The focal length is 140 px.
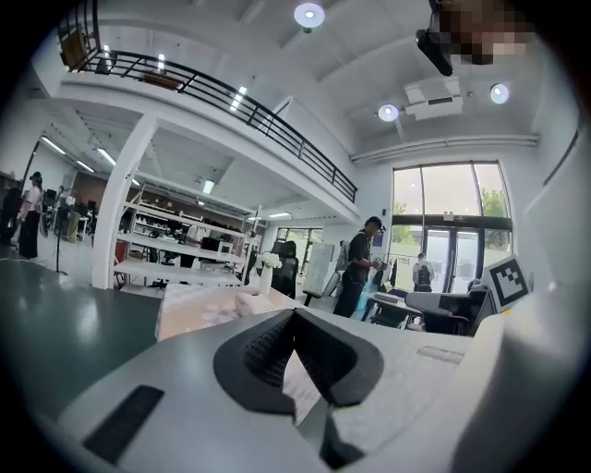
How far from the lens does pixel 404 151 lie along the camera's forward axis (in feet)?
10.231

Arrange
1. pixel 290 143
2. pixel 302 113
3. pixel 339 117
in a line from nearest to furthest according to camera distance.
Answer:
1. pixel 290 143
2. pixel 302 113
3. pixel 339 117

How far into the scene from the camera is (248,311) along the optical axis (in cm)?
47.9

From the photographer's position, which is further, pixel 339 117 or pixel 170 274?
pixel 339 117

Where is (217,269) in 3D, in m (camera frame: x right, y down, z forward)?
(-1.473, 0.634, 2.457)

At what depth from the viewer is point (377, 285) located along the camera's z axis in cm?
336.0

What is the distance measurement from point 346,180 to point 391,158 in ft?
6.182

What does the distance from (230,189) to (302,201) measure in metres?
2.222

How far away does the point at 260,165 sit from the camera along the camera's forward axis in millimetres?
2160

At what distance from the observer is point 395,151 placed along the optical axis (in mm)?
3298

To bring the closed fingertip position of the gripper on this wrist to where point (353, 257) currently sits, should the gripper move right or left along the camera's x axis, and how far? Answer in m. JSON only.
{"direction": "right", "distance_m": 0.708}

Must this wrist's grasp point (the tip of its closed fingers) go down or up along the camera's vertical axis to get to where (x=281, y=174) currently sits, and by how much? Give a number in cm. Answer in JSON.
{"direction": "up", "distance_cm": 116.2}

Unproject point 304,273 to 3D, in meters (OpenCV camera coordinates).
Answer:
(0.412, 1.511, 5.488)

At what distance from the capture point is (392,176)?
12.201 ft

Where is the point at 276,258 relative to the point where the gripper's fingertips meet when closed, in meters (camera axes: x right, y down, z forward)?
(-0.116, 0.082, 0.744)

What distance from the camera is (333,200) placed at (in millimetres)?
3343

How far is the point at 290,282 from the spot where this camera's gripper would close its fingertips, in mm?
1612

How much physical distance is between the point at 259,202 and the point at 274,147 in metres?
2.741

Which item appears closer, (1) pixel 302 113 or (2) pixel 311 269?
(1) pixel 302 113

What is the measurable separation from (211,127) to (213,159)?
3.632ft

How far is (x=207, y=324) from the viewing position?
15.35 inches

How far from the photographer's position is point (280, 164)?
2.323m

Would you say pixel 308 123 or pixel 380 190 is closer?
pixel 308 123

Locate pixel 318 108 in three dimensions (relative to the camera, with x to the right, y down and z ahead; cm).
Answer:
(68.0, -361.2, 308.7)

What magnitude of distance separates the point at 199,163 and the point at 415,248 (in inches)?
230.41

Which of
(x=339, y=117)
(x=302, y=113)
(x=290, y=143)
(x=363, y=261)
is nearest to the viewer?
(x=363, y=261)

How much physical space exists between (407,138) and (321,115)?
111.87 inches
